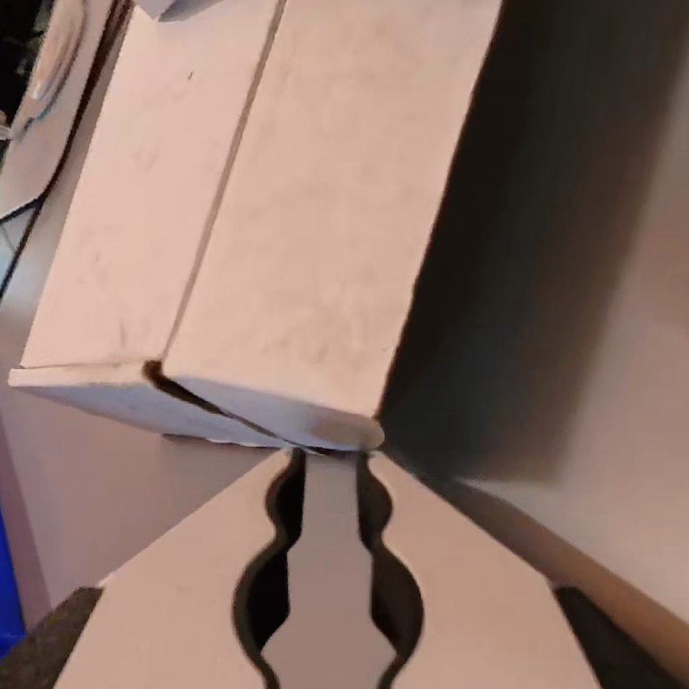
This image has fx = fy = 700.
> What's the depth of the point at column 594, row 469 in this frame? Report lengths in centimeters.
12.5cm or so.
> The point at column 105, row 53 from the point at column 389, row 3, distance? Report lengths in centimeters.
I get 41.1cm.
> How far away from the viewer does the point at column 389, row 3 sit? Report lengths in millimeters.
153mm, roughly.
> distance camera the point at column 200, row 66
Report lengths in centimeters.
Close to 19.0cm.
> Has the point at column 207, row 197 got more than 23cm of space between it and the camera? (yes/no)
No
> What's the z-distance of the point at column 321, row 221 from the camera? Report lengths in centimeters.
About 14.2cm from the camera.
